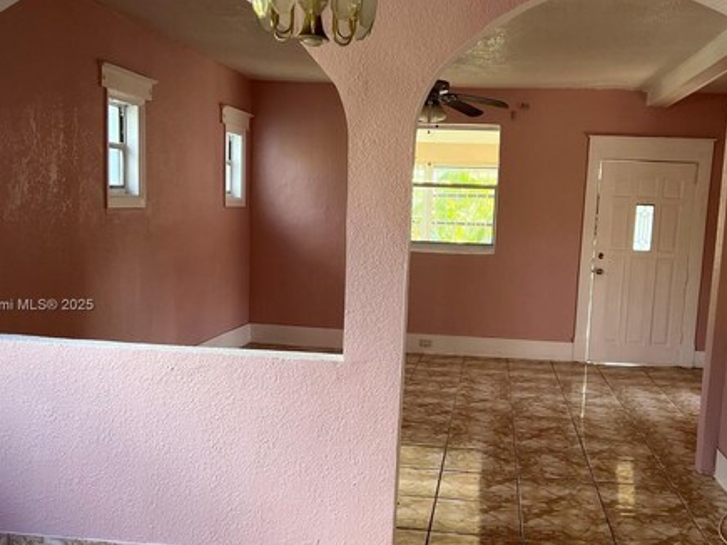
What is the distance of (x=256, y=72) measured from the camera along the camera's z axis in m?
6.73

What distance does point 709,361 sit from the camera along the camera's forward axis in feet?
13.2

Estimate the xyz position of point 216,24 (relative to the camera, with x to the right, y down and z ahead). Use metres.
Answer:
(-0.92, -1.56, 4.86)

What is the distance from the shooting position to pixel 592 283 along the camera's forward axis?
6.83 metres

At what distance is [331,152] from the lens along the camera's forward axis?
7.12 m

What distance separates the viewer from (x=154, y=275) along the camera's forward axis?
531 cm

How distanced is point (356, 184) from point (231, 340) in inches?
179

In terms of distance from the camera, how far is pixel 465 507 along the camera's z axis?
11.5 feet

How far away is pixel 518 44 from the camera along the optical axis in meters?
4.99

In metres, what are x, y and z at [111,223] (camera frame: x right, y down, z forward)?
(-1.53, -0.30, 4.71)

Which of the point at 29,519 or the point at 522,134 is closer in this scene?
the point at 29,519

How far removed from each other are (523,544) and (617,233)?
426 cm

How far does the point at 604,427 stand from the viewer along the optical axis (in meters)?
4.84

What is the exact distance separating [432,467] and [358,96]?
224 cm

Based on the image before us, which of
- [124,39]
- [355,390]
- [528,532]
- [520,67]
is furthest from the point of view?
[520,67]

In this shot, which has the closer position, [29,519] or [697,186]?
[29,519]

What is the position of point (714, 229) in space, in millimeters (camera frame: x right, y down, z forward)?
(3150, -384, 6558)

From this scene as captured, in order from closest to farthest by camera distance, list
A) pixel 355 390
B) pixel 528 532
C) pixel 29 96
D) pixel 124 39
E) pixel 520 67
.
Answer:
1. pixel 355 390
2. pixel 528 532
3. pixel 29 96
4. pixel 124 39
5. pixel 520 67

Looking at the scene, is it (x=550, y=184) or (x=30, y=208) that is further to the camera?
(x=550, y=184)

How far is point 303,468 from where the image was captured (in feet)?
9.03

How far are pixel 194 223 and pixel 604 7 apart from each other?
3398 millimetres

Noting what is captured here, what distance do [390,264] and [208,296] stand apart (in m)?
3.93

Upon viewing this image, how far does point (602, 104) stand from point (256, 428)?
5122 mm
